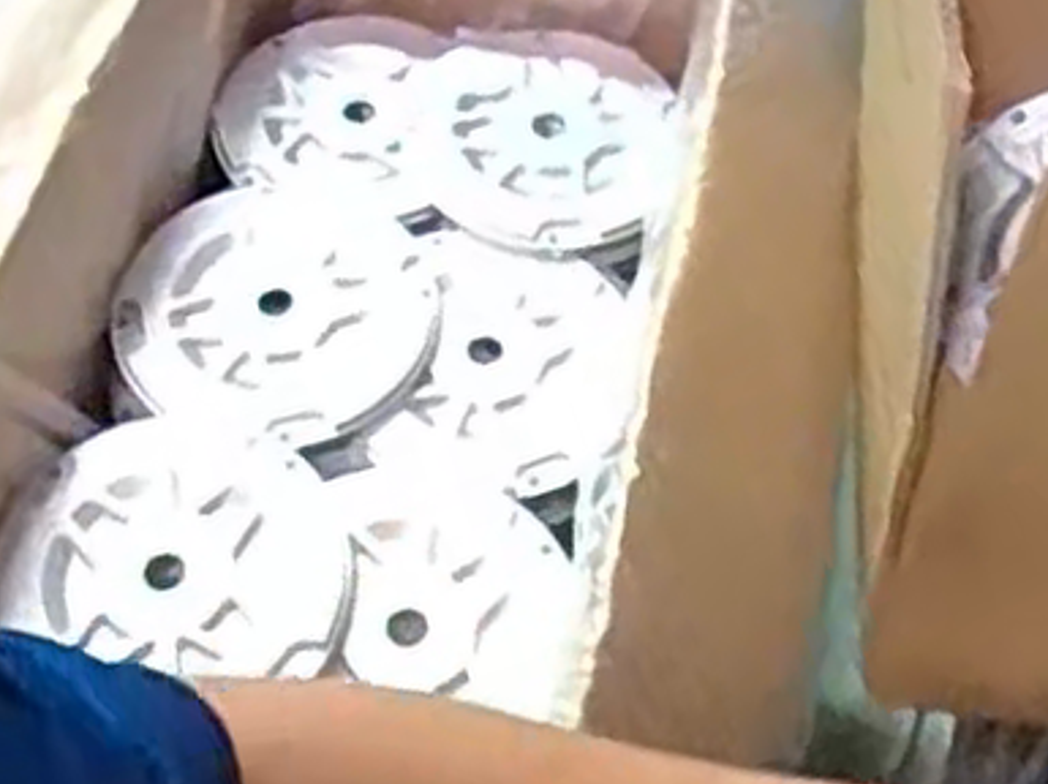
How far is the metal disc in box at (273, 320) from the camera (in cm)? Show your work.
Endpoints: (109, 318), (439, 318)
Actual size ≈ 14.6 cm
Apparent size = 439 - 109 = 330 px
Focal length ≈ 1800 px
Depth = focal length · actual size / apparent size = 1800 · 14.6 / 330 = 79.6 cm
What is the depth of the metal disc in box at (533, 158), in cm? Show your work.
Endpoints: (420, 145), (676, 145)
Actual size ≈ 12.5 cm
Apparent size = 676 - 420 = 256 px
Depth = focal length · actual size / apparent size = 1800 · 12.5 / 256 = 87.9 cm
